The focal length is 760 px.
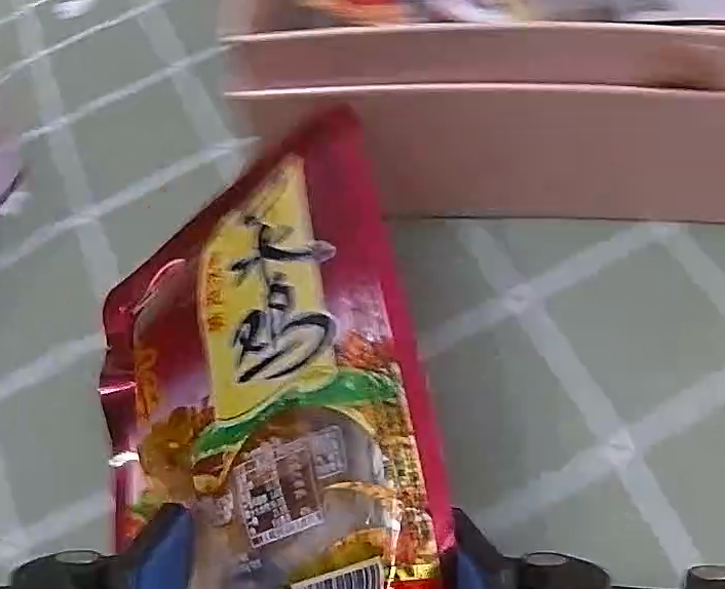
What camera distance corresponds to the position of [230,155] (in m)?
0.238

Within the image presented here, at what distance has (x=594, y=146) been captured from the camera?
0.578ft

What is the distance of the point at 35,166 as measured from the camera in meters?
0.249

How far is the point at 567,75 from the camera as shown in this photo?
162 millimetres

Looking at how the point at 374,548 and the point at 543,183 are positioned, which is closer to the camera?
the point at 374,548

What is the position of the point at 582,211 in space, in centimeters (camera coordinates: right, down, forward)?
(5.9, -2.2, 19.8)

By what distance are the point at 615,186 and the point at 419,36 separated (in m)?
0.065

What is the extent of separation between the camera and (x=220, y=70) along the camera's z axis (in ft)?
0.858

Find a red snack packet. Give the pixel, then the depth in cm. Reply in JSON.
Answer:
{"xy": [289, 359], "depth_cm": 12.6}

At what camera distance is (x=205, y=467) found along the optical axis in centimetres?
12.7

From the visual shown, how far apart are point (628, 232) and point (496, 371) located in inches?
2.22

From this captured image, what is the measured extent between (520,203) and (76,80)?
177 mm

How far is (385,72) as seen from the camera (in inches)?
6.55

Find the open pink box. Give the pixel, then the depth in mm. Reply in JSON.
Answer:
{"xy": [607, 154], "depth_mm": 178}

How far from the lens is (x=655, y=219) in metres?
0.198

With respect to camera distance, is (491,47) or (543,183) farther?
(543,183)

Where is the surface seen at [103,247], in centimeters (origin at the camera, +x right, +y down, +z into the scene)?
(-7.9, -1.5, 22.4)
